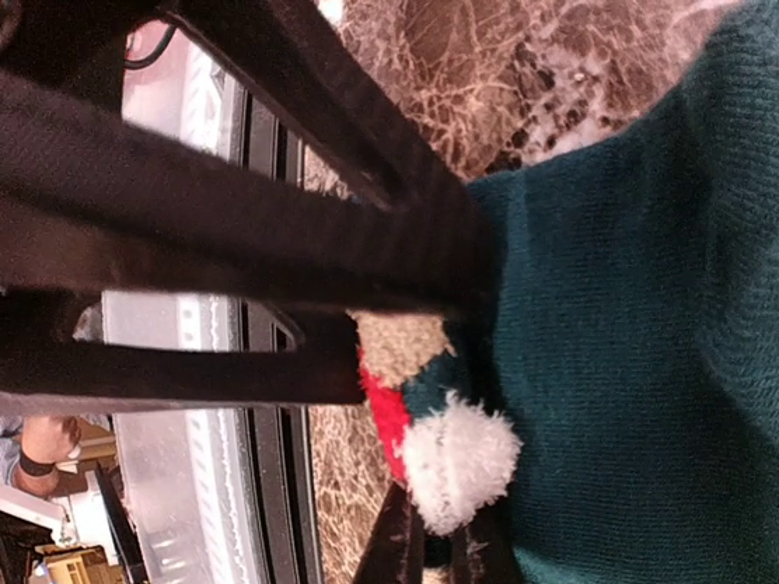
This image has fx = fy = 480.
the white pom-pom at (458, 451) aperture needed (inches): 0.7
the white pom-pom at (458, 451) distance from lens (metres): 0.071
